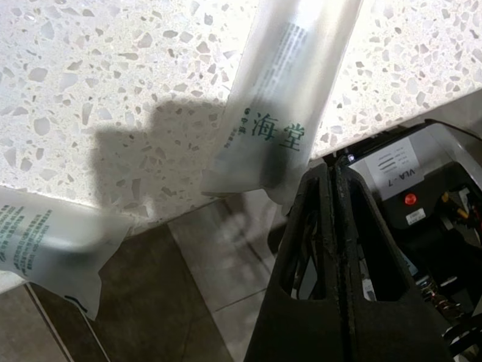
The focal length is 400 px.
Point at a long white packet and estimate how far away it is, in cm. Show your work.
Pixel: (310, 2)
Endpoints: (239, 67), (327, 96)
Apparent size = sqrt((327 - 239)^2 + (96 - 67)^2) = 93 px
Physical size ≈ 3.4 cm
Depth = focal length * physical size / apparent size = 400 * 3.4 / 93 = 14.6 cm
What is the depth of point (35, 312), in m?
0.40
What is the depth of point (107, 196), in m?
0.15
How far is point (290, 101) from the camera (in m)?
0.14
